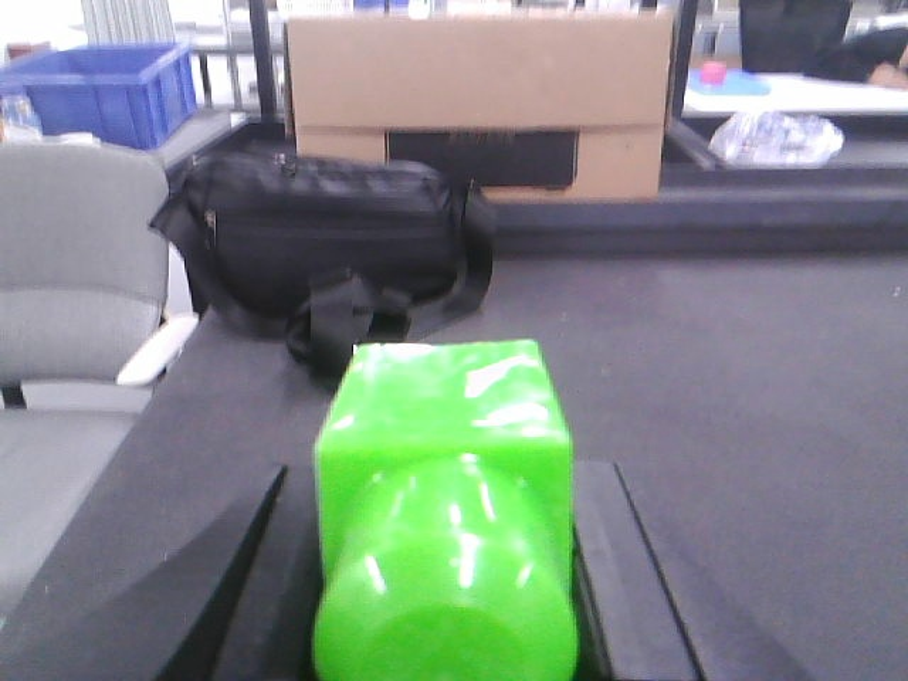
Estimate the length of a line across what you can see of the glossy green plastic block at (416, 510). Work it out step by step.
Actual span ~ 3.2 cm
Opposite edges: (319, 510), (569, 510)
Apparent span = 569 - 319 = 250 px
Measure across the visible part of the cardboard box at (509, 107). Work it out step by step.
Actual span ~ 44.9 cm
Opposite edges: (294, 107), (664, 107)
Apparent span = 664 - 294 = 370 px
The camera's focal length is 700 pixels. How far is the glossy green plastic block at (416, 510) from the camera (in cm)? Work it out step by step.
Distance = focal length * actual span / apparent span = 700 * 3.2 / 250 = 9.0 cm
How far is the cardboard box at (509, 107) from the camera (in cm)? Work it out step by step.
Distance = focal length * actual span / apparent span = 700 * 44.9 / 370 = 84.9 cm
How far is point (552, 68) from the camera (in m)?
0.833
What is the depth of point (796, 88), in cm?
211.1
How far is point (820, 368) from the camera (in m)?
0.665
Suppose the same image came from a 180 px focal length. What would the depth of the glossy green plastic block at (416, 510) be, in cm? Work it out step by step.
Distance = focal length * actual span / apparent span = 180 * 3.2 / 250 = 2.3 cm
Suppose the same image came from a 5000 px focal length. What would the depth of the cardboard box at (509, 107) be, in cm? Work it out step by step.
Distance = focal length * actual span / apparent span = 5000 * 44.9 / 370 = 606.8 cm
